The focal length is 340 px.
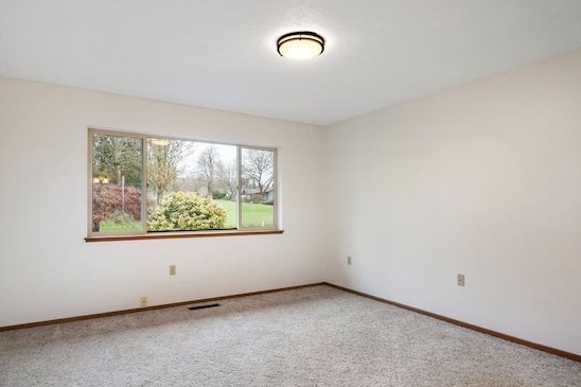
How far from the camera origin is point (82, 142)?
3.39 meters

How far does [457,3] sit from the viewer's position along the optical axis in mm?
2058

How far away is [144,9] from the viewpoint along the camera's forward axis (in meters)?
2.08

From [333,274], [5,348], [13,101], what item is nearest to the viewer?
[5,348]

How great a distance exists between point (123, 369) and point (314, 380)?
52.8 inches

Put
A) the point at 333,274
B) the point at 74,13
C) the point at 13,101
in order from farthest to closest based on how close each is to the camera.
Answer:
1. the point at 333,274
2. the point at 13,101
3. the point at 74,13

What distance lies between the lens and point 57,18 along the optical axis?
2161 millimetres

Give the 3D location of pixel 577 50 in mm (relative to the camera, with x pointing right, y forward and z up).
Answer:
(2180, 2650, 1084)

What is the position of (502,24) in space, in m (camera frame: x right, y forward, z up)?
(1.39, 2.29, 1.11)

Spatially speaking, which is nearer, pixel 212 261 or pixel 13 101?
pixel 13 101

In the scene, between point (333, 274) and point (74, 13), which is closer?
point (74, 13)

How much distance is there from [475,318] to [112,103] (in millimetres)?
4247

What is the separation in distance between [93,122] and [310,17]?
2531 millimetres

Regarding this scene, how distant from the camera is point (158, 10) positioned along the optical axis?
2090mm

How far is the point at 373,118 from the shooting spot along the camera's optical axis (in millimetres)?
4361

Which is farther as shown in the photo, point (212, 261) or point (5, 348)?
point (212, 261)

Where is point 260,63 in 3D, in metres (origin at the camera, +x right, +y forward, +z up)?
(-0.26, 2.86, 1.09)

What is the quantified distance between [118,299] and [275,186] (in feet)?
7.98

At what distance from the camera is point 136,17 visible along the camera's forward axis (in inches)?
85.1

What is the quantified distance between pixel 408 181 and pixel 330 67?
65.7 inches

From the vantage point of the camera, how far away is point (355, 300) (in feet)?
13.6

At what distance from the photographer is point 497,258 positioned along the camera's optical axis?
305cm

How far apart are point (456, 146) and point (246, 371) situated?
285 centimetres
